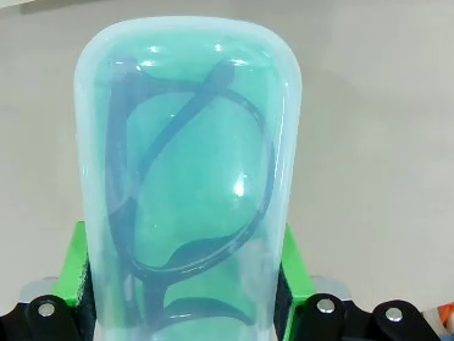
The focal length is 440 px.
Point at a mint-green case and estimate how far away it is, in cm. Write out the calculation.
Location: (186, 113)
Edge pixels: (84, 210), (288, 208)
Size in pixels = sqrt((288 - 84)^2 + (210 - 208)^2) = 204 px
Real size: about 5.6 cm
Distance = focal length * real size / size in pixels = 440 * 5.6 / 204 = 12.1 cm
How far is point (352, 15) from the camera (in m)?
0.290
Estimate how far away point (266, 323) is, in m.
0.125
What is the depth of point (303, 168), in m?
0.321
